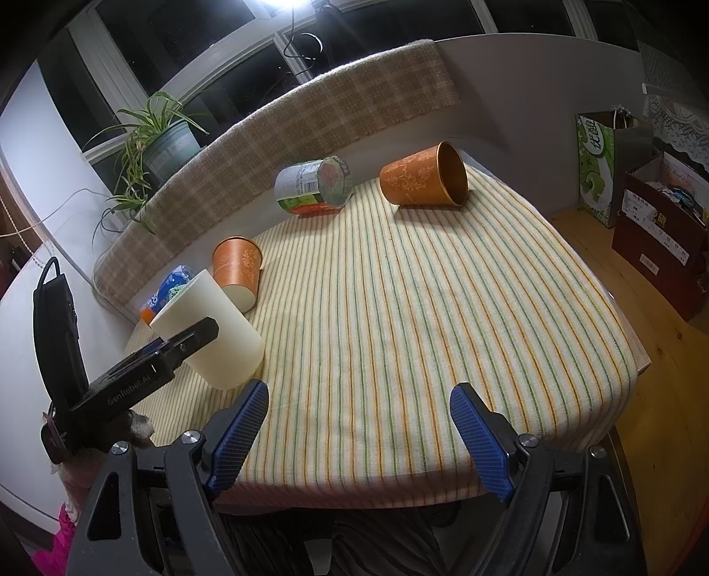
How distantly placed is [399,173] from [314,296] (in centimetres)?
16.3

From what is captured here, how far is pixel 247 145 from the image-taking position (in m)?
0.36

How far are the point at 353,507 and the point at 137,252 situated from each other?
636 mm

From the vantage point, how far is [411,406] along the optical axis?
0.17 meters

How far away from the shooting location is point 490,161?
0.43m

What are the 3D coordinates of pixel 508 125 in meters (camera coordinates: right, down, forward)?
(0.289, -0.343, 0.368)

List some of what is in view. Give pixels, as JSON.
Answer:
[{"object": "bag", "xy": [607, 163]}]

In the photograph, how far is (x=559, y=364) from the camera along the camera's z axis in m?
0.13

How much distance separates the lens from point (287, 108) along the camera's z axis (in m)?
0.33

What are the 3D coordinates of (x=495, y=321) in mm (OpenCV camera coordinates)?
(99, 10, 175)

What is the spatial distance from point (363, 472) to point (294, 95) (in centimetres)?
47.6

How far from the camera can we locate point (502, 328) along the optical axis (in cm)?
16.9

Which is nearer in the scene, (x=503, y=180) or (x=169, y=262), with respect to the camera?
(x=503, y=180)

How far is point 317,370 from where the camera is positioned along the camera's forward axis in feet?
0.72

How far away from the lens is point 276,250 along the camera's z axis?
0.40 m

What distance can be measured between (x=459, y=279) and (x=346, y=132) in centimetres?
32.3

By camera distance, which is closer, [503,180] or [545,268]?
[545,268]
